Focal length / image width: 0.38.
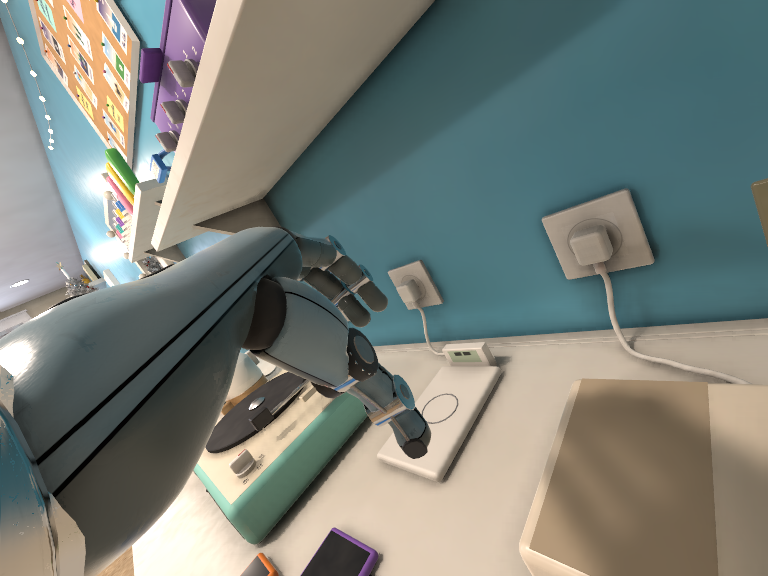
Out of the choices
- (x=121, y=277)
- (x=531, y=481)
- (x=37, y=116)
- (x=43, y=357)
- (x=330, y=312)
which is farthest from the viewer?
(x=121, y=277)

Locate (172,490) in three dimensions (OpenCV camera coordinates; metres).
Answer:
(-0.039, 0.037, 0.059)

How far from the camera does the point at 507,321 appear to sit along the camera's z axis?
1.577 feet

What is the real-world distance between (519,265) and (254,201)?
1.872ft

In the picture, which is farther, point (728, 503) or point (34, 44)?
point (34, 44)

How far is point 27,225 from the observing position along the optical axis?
2.626 meters

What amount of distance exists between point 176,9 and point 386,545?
0.537 m

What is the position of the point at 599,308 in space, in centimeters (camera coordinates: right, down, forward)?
(26.3, 2.5, 38.7)

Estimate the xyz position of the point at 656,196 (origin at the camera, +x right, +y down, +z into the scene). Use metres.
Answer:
(0.260, -0.087, 0.302)

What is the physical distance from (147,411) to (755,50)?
40.2 cm

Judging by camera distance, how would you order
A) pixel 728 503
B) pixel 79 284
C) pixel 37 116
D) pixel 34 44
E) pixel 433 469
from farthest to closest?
1. pixel 79 284
2. pixel 37 116
3. pixel 34 44
4. pixel 433 469
5. pixel 728 503

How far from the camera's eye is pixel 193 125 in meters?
0.321

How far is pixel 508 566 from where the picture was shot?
0.226 metres

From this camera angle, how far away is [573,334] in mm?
416

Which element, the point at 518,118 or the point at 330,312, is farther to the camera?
the point at 518,118

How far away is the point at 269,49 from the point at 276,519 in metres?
0.489

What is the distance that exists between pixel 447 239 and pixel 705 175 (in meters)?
0.271

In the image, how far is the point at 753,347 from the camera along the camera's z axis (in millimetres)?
277

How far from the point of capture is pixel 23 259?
314.7cm

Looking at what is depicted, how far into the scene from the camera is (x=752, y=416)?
19.1 centimetres

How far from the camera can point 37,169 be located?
6.822 feet

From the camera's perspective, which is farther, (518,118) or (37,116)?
(37,116)

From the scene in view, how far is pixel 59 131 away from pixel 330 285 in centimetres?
213.7
